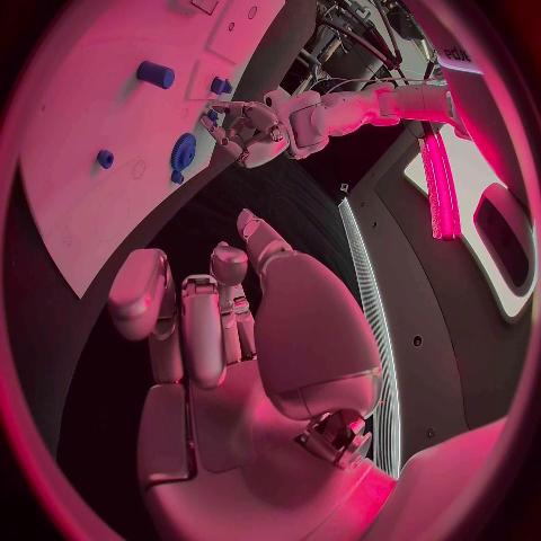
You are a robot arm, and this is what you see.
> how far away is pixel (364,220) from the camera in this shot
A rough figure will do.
About 2.1 m
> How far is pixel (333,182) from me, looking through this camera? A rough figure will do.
About 2.5 m
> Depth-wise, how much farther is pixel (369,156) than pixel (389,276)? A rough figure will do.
About 0.7 m
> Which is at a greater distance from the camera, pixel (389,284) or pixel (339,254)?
Pixel (339,254)
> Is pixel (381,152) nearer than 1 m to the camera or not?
No
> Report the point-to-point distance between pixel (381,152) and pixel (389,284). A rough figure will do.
About 2.2 m
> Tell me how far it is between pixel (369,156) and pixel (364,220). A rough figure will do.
About 1.1 m
